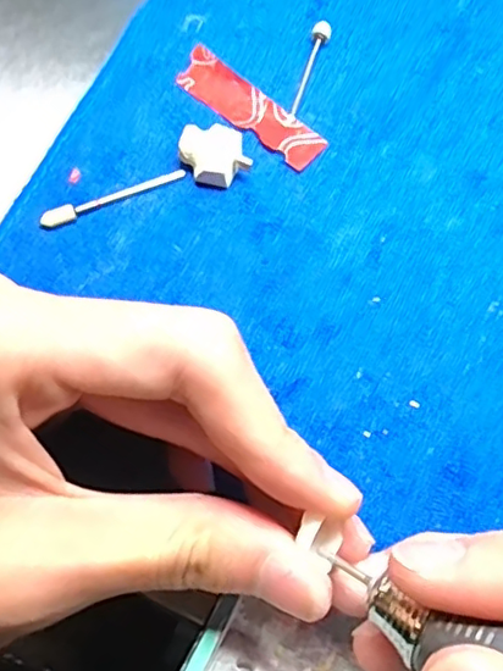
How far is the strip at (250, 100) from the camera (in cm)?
23.4
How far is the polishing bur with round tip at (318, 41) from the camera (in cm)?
24.0
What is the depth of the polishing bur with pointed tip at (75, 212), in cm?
22.0
